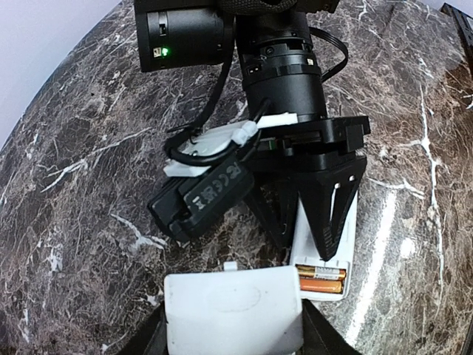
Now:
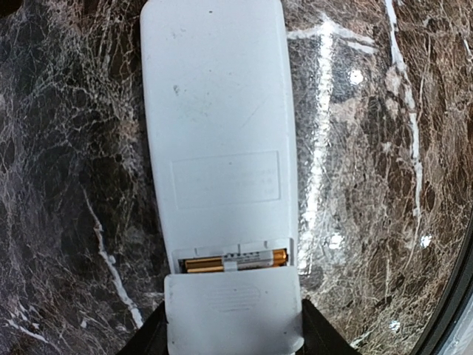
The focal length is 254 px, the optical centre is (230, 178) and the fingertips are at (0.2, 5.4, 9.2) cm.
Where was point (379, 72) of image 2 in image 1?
[425, 208]
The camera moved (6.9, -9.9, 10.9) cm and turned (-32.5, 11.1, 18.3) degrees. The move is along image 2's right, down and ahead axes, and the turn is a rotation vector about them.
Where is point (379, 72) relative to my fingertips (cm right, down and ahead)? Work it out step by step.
Same point in image 1: (425, 208)
Lens distortion: too large to triangulate
Depth ≈ 10.1 cm
Right of the camera ≈ 7.2 cm
Down from the camera ≈ -5.1 cm
From the fingertips = (right, down, depth) − fingertips = (7.2, -5.1, 10.1) − (0.2, 5.4, 9.2) = (7.0, -10.5, 0.9) cm
Between the fingers? no
